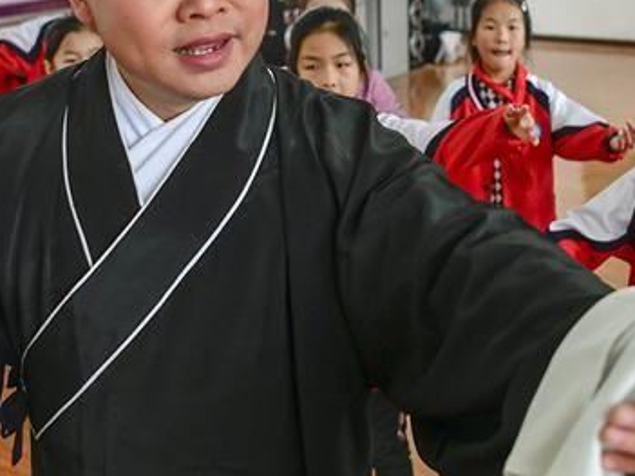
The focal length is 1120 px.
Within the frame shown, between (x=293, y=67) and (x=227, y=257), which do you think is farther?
(x=293, y=67)

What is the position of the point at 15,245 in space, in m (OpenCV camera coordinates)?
(-0.31, 0.01, 1.17)

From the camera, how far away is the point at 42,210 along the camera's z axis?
116 centimetres

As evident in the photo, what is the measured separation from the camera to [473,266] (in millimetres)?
935

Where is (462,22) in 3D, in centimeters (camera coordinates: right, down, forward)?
(125, -185, 963)

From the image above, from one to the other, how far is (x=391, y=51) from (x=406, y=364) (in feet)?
25.4

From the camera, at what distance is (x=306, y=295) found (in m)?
1.09

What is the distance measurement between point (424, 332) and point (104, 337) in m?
0.33

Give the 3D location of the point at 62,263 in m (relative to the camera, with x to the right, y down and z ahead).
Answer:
(-0.25, 0.03, 1.14)

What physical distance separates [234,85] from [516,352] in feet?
1.44

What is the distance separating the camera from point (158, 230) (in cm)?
110

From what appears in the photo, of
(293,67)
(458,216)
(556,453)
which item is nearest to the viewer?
(556,453)

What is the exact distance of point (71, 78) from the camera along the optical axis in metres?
1.25

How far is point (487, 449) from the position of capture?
89 cm

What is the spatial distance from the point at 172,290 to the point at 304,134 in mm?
202

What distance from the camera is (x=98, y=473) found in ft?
3.81

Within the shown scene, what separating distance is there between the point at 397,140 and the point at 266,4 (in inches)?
8.0

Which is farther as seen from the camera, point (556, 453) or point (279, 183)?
point (279, 183)

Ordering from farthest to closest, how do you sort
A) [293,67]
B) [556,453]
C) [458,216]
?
[293,67] > [458,216] > [556,453]

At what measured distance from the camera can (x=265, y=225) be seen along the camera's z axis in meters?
1.09

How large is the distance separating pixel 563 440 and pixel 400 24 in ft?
26.4

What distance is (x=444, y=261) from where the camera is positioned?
97 cm
